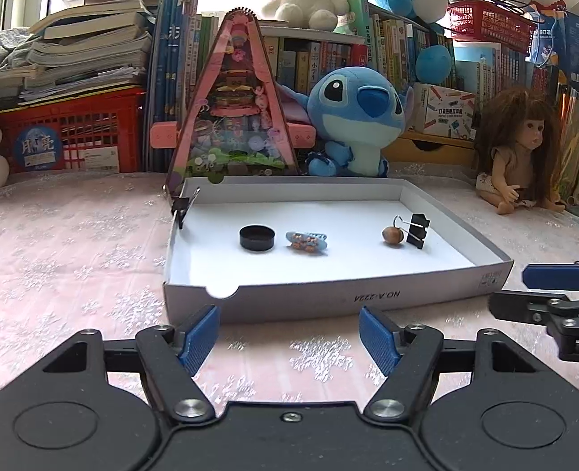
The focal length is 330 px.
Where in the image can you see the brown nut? (393, 234)
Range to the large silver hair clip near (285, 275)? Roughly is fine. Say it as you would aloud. no large silver hair clip in this image
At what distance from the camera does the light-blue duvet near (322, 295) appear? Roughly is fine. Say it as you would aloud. not visible
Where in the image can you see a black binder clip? (416, 227)
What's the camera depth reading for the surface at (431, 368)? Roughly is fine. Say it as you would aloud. three inches
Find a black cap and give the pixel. (257, 238)
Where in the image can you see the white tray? (338, 295)
